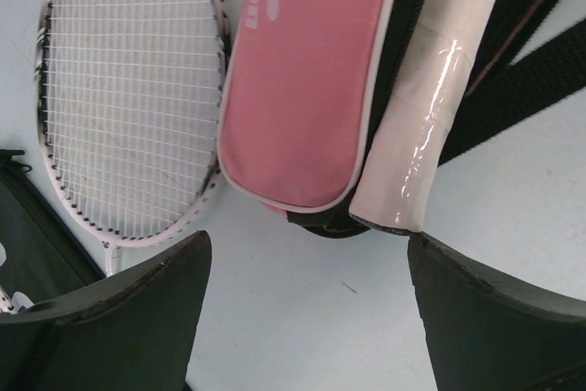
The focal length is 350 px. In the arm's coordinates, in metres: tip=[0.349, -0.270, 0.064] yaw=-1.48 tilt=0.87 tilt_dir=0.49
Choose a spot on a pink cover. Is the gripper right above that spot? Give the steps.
Pink cover: at (290, 134)
Where the gripper would land: (349, 220)
Offset right in the image ≈ -0.008 m
Offset up in the image ≈ 0.044 m
Image right, in the arm's axes = (cos(yaw), sin(yaw)) = (cos(-1.48), sin(-1.48)) = (0.091, -0.996)
Image up, in the arm's axes = (-sin(yaw), cos(yaw)) = (0.996, 0.091)
Move = offset right × image right + offset up × image up = -0.008 × (0.091, -0.996) + 0.044 × (0.996, 0.091) = (0.043, 0.012) m
New position = tip + move = (0.349, -0.270) + (0.043, 0.012) = (0.392, -0.258) m
Distance to move = √(0.043² + 0.012²) = 0.045 m
Lined up (within 0.02 m)? 0.045 ≥ 0.02, so no
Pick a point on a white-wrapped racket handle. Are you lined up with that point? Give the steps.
White-wrapped racket handle: at (389, 199)
Where the gripper would land: (349, 220)
Offset right in the image ≈ 0.034 m
Offset up in the image ≈ 0.018 m
Image right, in the arm's axes = (cos(yaw), sin(yaw)) = (cos(-1.48), sin(-1.48)) = (0.091, -0.996)
Image up, in the arm's axes = (-sin(yaw), cos(yaw)) = (0.996, 0.091)
Move = offset right × image right + offset up × image up = 0.034 × (0.091, -0.996) + 0.018 × (0.996, 0.091) = (0.021, -0.032) m
New position = tip + move = (0.349, -0.270) + (0.021, -0.032) = (0.370, -0.302) m
Distance to move = √(0.021² + (-0.032)²) = 0.038 m
Lined up (within 0.02 m)? 0.038 ≥ 0.02, so no
